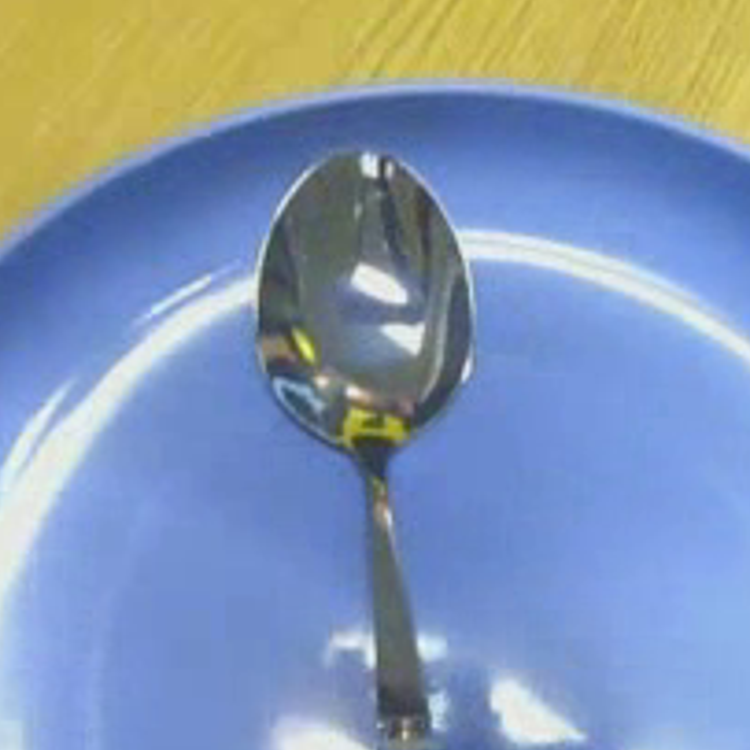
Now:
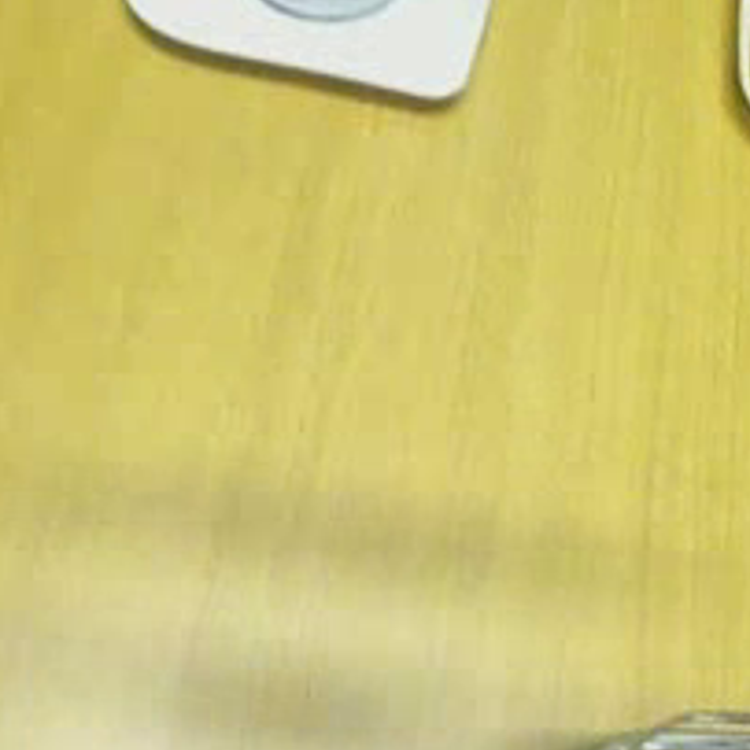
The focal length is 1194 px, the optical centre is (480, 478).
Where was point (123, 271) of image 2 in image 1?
out of view
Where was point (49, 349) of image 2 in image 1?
out of view
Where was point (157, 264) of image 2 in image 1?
out of view
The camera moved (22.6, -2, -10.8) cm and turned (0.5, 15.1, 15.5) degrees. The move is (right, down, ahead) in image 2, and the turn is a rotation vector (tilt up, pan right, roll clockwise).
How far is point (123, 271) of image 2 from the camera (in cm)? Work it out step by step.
In image 1: out of view, so can't triangulate
Estimated depth ≈ 37.0 cm
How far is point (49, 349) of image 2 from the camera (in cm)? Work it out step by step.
In image 1: out of view, so can't triangulate
Estimated depth ≈ 35.5 cm
